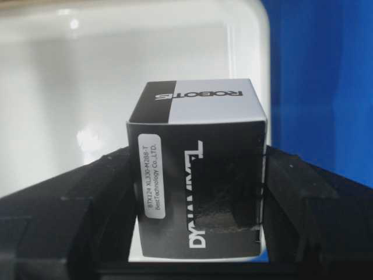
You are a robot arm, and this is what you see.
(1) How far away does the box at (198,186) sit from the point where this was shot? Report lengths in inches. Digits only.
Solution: 5.2
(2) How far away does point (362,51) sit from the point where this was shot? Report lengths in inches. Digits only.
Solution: 11.9
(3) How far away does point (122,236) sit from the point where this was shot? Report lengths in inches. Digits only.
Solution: 5.0
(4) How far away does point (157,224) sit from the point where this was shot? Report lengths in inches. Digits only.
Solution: 5.5
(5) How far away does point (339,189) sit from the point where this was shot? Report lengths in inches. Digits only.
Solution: 3.8
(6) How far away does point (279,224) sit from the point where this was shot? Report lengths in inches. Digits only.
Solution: 4.8
